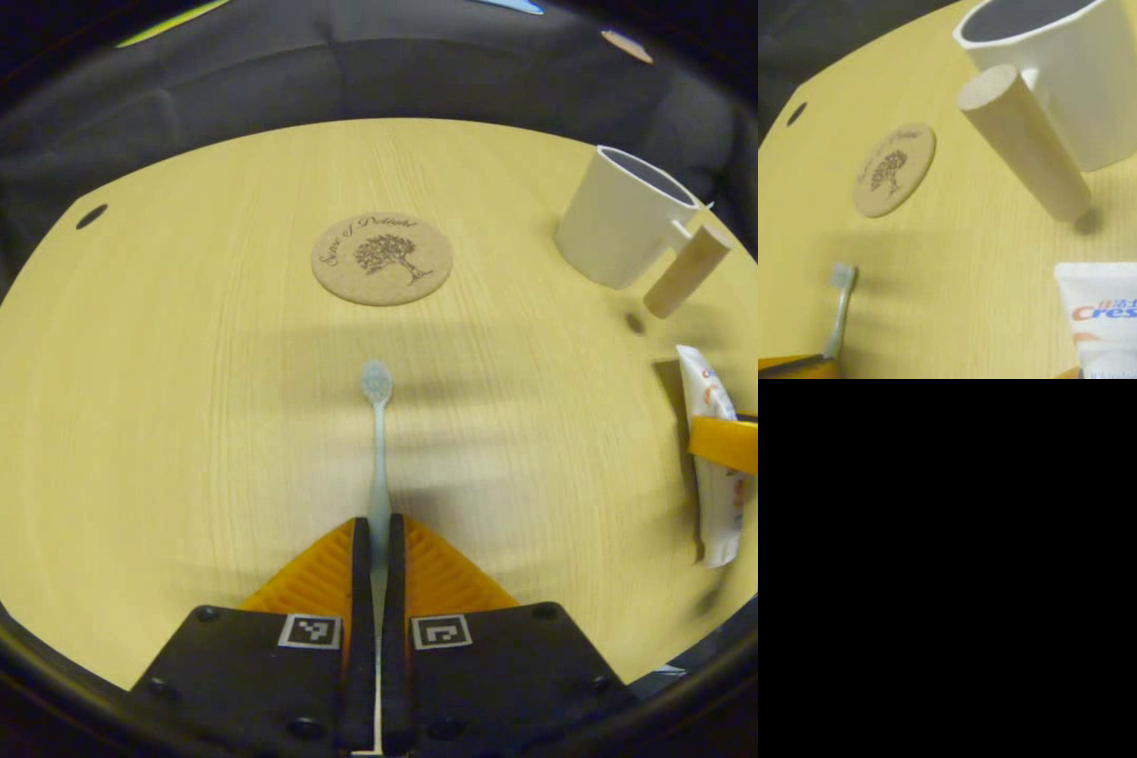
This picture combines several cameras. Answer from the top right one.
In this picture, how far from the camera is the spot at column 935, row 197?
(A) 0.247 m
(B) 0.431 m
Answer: A
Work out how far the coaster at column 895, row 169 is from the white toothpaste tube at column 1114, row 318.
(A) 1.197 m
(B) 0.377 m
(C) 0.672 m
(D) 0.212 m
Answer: D
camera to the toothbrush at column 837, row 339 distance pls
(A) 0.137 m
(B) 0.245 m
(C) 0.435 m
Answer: B
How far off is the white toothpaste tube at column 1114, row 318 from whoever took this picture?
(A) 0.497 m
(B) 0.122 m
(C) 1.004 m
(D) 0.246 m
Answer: B
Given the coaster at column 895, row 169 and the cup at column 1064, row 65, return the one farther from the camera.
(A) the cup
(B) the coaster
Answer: B
